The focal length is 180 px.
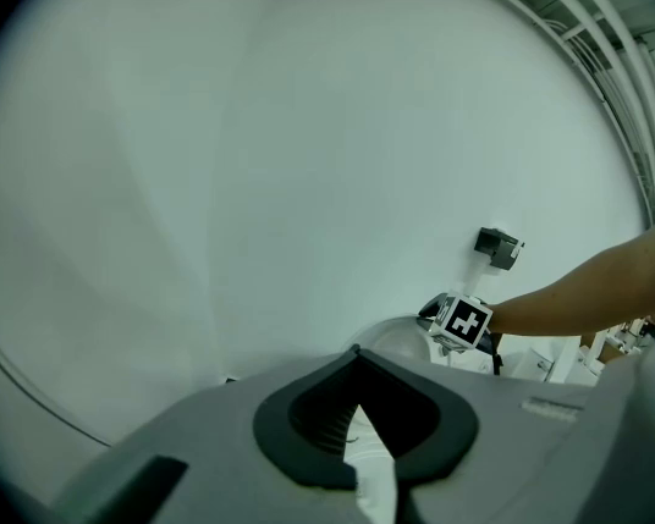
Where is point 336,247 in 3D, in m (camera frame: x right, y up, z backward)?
(0.030, 0.049, -0.615)

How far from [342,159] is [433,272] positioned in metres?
0.521

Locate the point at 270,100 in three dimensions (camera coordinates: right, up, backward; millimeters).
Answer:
(-192, 508, -471)

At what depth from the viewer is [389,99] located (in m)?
0.456

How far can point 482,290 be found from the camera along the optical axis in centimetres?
60.4

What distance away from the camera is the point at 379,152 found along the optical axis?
51.4 centimetres

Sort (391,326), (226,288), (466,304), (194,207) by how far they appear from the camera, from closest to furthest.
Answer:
(466,304) < (391,326) < (194,207) < (226,288)

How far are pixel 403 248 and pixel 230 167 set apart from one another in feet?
2.120

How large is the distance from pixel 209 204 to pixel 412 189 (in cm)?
68.7

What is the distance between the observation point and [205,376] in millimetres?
658

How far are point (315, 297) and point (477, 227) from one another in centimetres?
68.0

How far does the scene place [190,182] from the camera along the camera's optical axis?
465mm

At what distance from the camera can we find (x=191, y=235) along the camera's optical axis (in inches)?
20.87

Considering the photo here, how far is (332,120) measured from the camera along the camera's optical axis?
0.489m

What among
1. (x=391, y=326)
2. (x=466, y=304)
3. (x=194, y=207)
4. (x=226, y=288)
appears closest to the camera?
(x=466, y=304)

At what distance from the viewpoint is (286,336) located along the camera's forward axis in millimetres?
736

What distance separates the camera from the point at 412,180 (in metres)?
0.536

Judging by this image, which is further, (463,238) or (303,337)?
(303,337)

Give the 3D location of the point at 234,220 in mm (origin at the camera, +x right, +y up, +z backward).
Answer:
(-319, 141, -596)

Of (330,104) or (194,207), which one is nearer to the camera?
(330,104)

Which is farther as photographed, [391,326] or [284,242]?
[284,242]

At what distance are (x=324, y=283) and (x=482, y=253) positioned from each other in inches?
25.47

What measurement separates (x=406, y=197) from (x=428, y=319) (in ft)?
1.296
